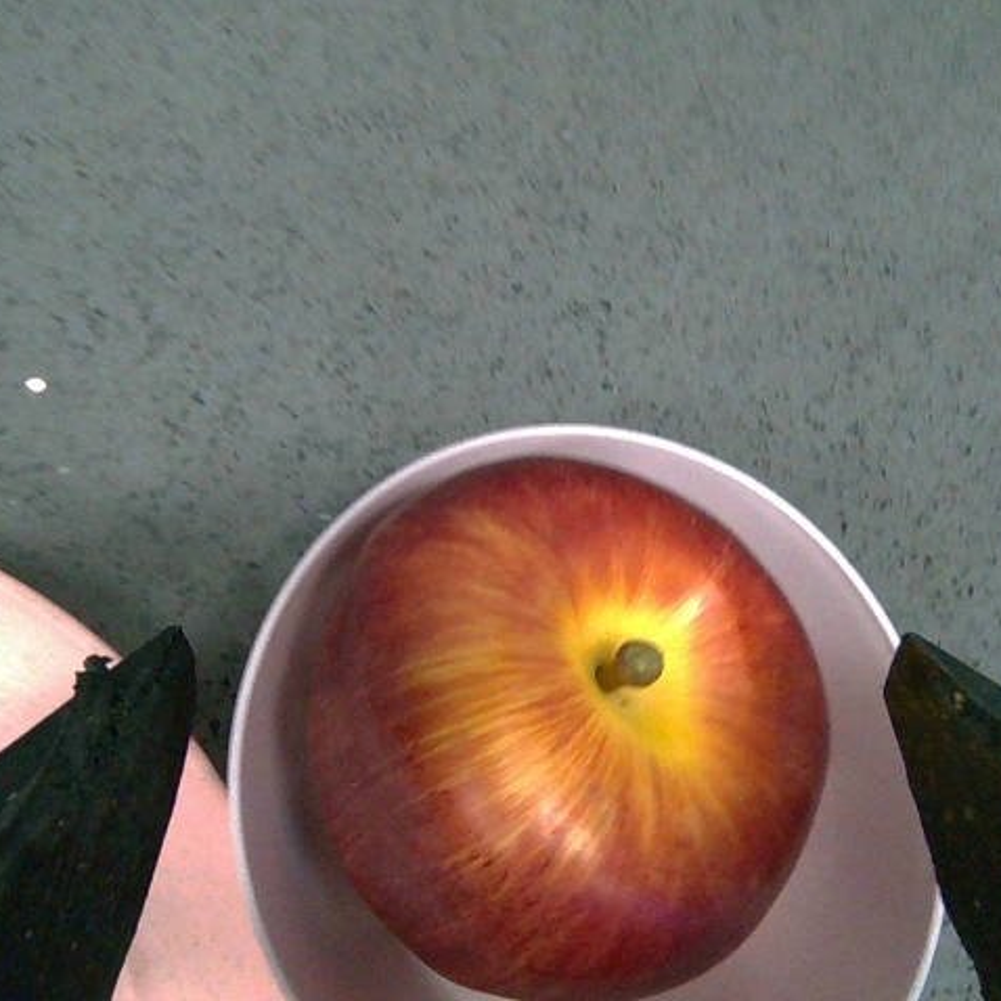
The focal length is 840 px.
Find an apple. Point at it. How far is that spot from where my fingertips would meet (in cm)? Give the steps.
Where the fingertips would meet: pixel (537, 663), depth ≈ 10.2 cm
Apple: pixel (568, 740), depth ≈ 10.1 cm
Ahead = object depth − fingertip depth = 10.1 − 10.2 = -0.1 cm
Right of the fingertips ≈ 0.4 cm
Down from the fingertips ≈ 0.9 cm
Total distance = √(ahead² + right² + down²) = √((-0.1)² + 0.4² + 0.9²) = 1.0 cm
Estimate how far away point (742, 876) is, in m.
0.102
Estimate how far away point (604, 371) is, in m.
0.217
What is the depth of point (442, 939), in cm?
10.1
